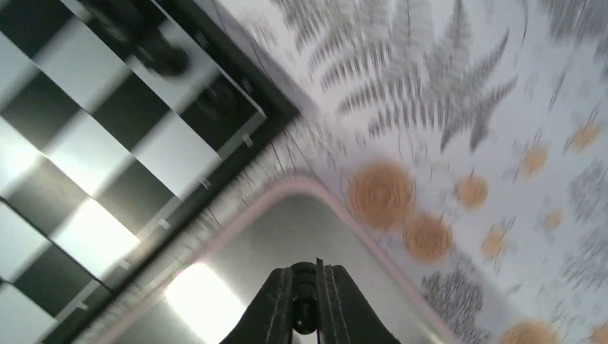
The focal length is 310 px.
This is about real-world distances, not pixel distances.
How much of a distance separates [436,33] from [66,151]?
0.693 ft

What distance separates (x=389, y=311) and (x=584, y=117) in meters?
0.169

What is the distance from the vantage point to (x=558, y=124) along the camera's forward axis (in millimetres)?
190

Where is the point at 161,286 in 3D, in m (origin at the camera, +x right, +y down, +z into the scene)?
(-0.083, 0.067, 0.181)

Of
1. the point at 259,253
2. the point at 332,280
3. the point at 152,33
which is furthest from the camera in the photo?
the point at 259,253

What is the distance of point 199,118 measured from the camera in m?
0.162

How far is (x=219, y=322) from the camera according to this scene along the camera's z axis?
185 millimetres

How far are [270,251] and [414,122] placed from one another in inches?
4.48

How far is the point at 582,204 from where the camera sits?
0.643 feet

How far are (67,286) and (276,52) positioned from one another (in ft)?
0.561

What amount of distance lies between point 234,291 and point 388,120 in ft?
0.444

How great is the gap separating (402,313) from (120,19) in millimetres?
226

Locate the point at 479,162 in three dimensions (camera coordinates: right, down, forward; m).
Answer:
(0.107, -0.006, 0.189)

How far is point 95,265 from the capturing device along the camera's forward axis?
0.167 meters

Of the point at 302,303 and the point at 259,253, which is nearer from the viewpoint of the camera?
the point at 302,303

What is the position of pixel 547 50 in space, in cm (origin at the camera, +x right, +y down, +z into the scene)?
(14.5, -7.2, 18.5)

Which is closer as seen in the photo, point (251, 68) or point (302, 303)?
point (302, 303)

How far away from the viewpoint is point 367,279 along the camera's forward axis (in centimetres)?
18.9

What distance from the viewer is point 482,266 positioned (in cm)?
19.6

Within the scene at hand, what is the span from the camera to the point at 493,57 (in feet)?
0.601

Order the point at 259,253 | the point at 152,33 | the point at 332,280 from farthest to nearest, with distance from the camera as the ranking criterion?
the point at 259,253
the point at 152,33
the point at 332,280

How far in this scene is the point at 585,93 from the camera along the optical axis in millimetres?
189

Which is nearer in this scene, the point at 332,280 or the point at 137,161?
the point at 332,280
